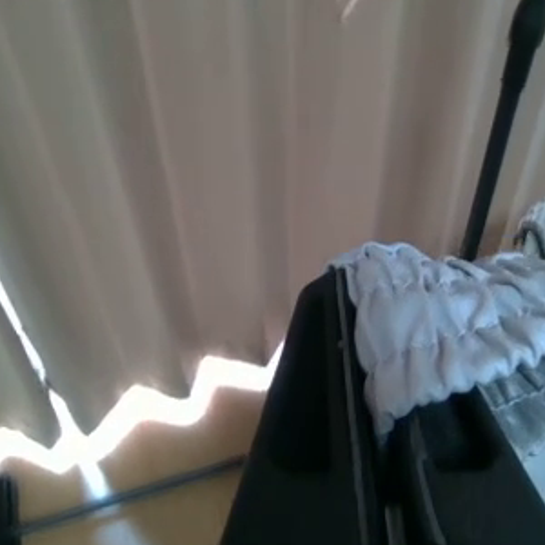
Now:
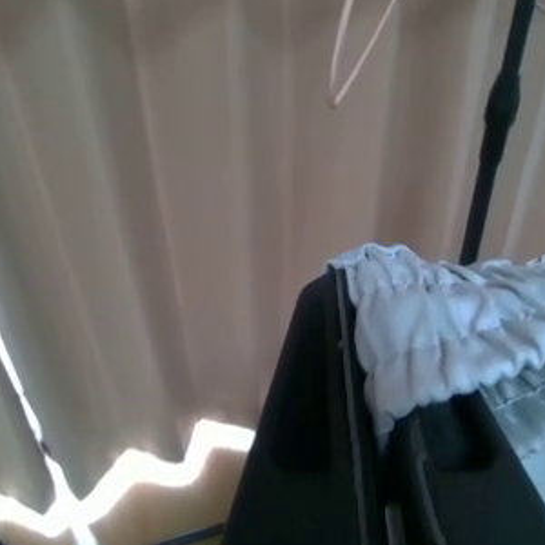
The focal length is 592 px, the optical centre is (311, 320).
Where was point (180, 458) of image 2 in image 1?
[186, 394]
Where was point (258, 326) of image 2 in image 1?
[263, 262]
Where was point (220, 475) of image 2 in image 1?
[226, 414]
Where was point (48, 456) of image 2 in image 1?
[52, 393]
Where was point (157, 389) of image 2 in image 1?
[159, 327]
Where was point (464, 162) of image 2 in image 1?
[482, 87]
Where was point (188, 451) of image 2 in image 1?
[193, 387]
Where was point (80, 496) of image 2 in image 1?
[86, 432]
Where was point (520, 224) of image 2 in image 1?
[539, 155]
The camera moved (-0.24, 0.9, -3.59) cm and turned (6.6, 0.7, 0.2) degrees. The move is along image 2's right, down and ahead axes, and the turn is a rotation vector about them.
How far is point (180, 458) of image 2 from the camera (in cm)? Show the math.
In image 1: (186, 394)
Lens distortion: small
With the camera's turn undone = (186, 394) rotated by (-6.6, -0.7, -0.2) degrees = (176, 465)
Disparity in y = 465 - 458 = 7 px, too small to triangulate
Depth ≈ 126.4 cm
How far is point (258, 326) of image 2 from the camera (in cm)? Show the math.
In image 1: (263, 262)
Lens distortion: small
With the camera's turn undone = (263, 262) rotated by (-6.6, -0.7, -0.2) degrees = (256, 331)
Disparity in y = 331 - 326 = 5 px, too small to triangulate
Depth ≈ 114.2 cm
